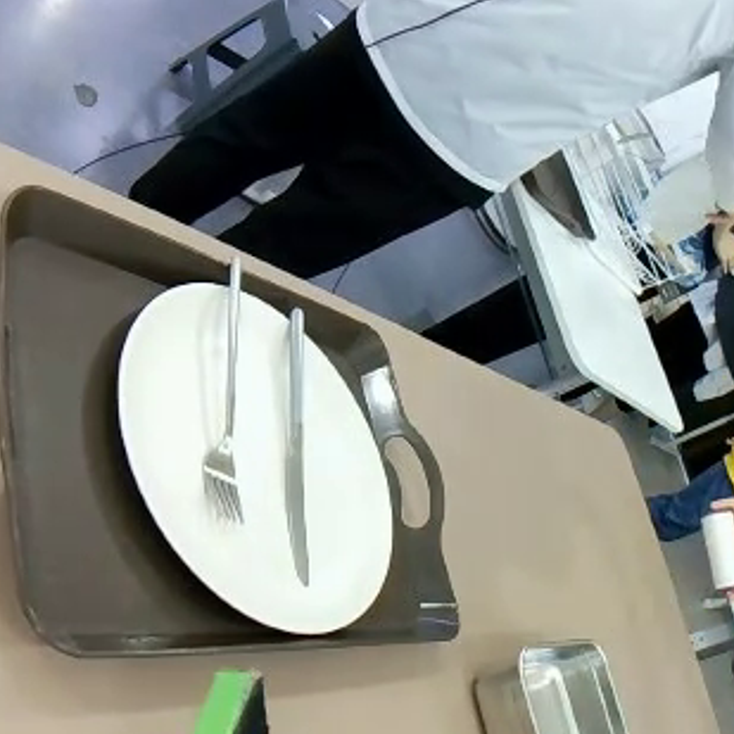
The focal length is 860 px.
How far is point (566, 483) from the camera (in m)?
1.076
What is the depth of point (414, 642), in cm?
62.5
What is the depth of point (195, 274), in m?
0.575
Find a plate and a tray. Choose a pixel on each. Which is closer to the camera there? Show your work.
Plate: pixel (174, 347), depth: about 52.8 cm
Tray: pixel (105, 590), depth: about 43.4 cm
Compare the depths: 43.4 < 52.8
Answer: tray
